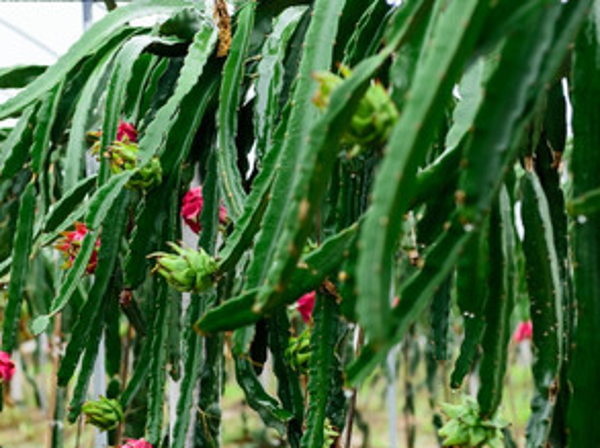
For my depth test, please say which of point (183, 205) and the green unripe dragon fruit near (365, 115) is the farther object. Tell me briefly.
Point (183, 205).
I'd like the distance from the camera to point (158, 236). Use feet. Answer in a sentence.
That's 8.4 feet.
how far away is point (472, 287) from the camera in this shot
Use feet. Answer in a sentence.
It's roughly 6.5 feet from the lens.
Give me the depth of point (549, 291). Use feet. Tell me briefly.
Roughly 6.6 feet from the viewpoint.
